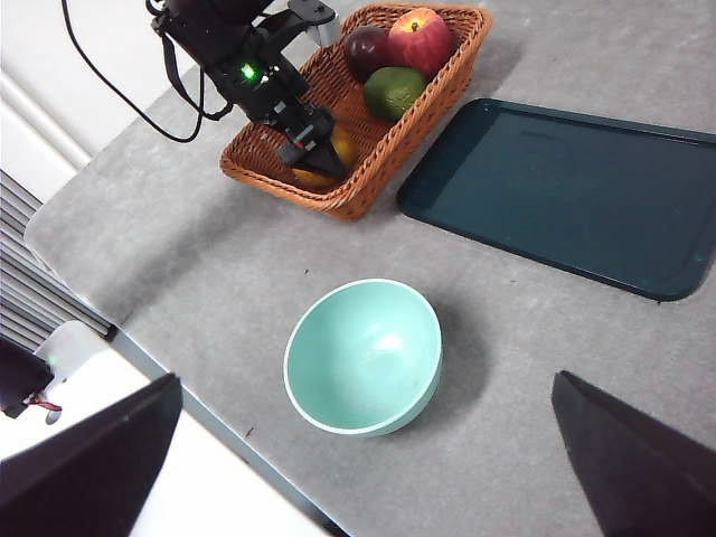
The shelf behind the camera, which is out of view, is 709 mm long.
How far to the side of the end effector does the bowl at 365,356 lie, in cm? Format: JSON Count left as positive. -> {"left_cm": 0.2}
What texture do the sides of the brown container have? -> A woven wicker texture
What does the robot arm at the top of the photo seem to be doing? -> It seems to be picking up a piece of fruit with its gripper.
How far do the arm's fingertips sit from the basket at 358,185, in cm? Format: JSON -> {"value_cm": 34.6}
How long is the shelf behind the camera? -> 709 mm
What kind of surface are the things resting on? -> They are on a grey tabletop with a slightly mottled look.
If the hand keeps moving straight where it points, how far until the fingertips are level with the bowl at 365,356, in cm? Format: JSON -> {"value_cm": 25.8}
